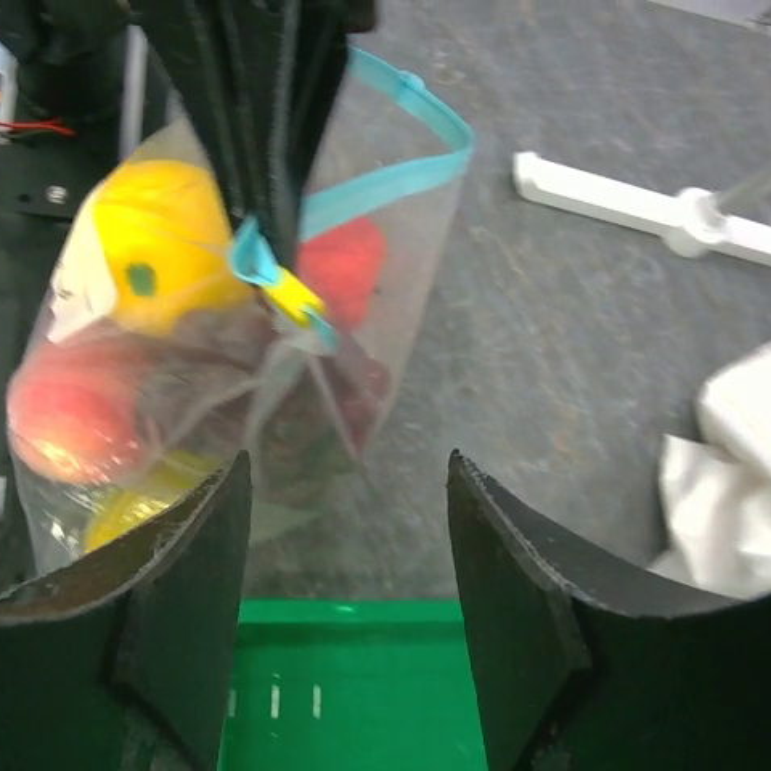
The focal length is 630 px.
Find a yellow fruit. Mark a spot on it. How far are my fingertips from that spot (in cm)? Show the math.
Where the fingertips would meet: pixel (350, 474), depth ≈ 14.9 cm
Yellow fruit: pixel (159, 212), depth ≈ 23.0 cm
Forward = object depth - fingertip depth = 23.0 - 14.9 = 8.1 cm
Right of the fingertips ≈ -7.1 cm
Down from the fingertips ≈ -8.5 cm
Total distance = sqrt(forward^2 + right^2 + down^2) = sqrt(8.1^2 + (-7.1)^2 + (-8.5)^2) = 13.7 cm
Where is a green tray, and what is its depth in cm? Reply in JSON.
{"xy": [346, 686], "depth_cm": 38.5}
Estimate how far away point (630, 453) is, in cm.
49.6
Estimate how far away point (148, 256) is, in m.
0.23
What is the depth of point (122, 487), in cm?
26.6
